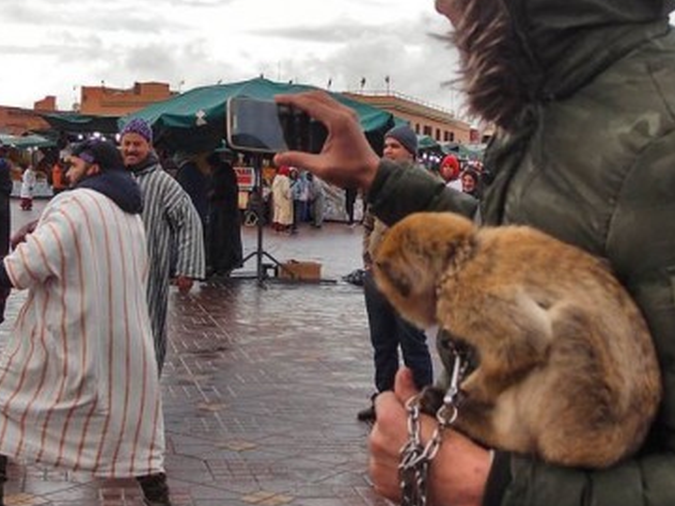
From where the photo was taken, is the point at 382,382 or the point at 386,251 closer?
the point at 386,251

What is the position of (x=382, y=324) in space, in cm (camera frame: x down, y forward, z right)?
(49, 787, 31)

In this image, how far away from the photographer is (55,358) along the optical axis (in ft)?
17.4

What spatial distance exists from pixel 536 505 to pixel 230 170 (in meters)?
16.0

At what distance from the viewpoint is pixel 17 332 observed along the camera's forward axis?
17.9 feet

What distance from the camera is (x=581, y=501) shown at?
55.2 inches

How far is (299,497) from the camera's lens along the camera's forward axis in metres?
6.18

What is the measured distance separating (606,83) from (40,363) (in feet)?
13.9

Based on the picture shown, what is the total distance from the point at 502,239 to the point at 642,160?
202 mm

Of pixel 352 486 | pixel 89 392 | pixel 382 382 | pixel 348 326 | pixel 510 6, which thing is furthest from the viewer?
pixel 348 326

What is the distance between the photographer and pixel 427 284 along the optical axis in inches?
60.9

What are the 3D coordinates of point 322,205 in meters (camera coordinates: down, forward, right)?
(-1.37, 33.10, -0.43)

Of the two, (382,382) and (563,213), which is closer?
(563,213)

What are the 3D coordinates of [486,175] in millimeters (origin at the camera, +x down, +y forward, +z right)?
(-124, 1837, 239)

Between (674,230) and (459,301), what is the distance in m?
0.28

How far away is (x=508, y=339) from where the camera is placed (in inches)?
55.0

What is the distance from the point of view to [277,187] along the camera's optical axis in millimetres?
28790

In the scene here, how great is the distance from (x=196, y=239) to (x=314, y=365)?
2696 millimetres

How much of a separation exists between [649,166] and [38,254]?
4.13 m

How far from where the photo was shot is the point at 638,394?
1.40 m

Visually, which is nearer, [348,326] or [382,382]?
[382,382]

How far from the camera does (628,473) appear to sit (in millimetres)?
1411

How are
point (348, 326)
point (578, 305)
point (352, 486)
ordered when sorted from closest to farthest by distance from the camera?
point (578, 305), point (352, 486), point (348, 326)
